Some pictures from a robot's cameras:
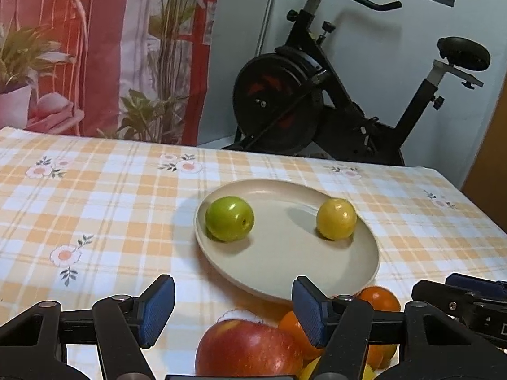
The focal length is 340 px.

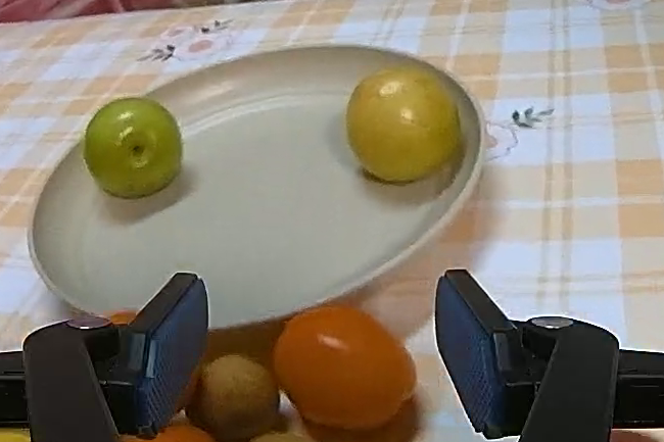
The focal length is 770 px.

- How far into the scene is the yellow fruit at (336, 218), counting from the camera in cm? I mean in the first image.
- About 35.1 cm.
